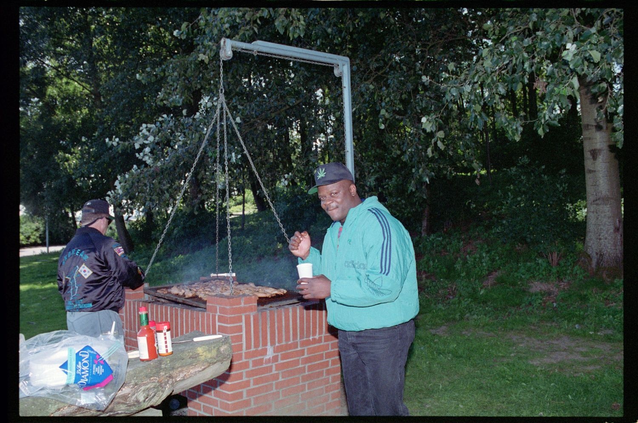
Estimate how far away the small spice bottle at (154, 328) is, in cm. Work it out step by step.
Edges: (149, 320), (156, 349)
Physical size ≈ 20.3 cm
Size in pixels = √((156 - 149)² + (349 - 320)²) = 30 px
Focal length ≈ 560 px
Distance from the camera = focal length · physical size / size in pixels = 560 · 20.3 / 30 = 378.9 cm
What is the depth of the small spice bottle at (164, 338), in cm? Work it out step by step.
Edges: (161, 321), (165, 356)
Physical size ≈ 22.6 cm
Size in pixels = √((165 - 161)² + (356 - 321)²) = 35 px
Distance from the camera = focal length · physical size / size in pixels = 560 · 22.6 / 35 = 361.6 cm
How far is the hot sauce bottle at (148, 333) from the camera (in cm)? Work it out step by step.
Edges: (142, 306), (148, 360)
Physical size ≈ 34.1 cm
Size in pixels = √((148 - 142)² + (360 - 306)²) = 54 px
Distance from the camera = focal length · physical size / size in pixels = 560 · 34.1 / 54 = 353.6 cm
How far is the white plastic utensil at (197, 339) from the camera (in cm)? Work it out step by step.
Edges: (171, 342), (222, 335)
Physical size ≈ 36.2 cm
Size in pixels = √((222 - 171)² + (342 - 335)²) = 51 px
Distance from the camera = focal length · physical size / size in pixels = 560 · 36.2 / 51 = 397.5 cm
